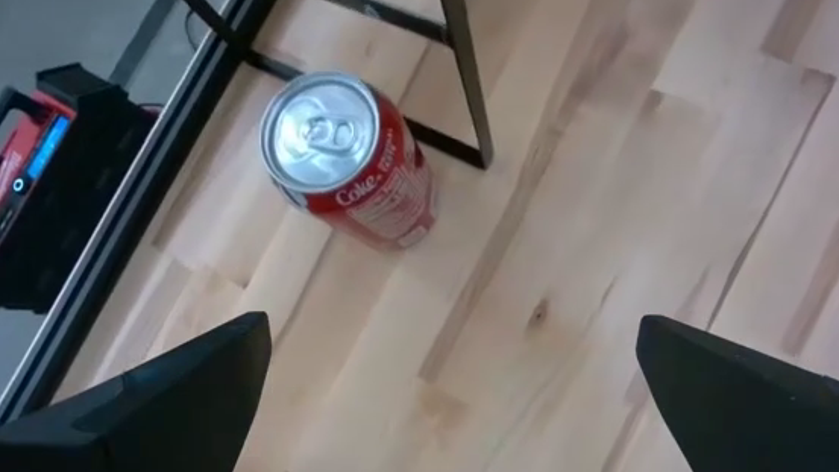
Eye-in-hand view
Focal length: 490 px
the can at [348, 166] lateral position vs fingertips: left by 3.6 centimetres
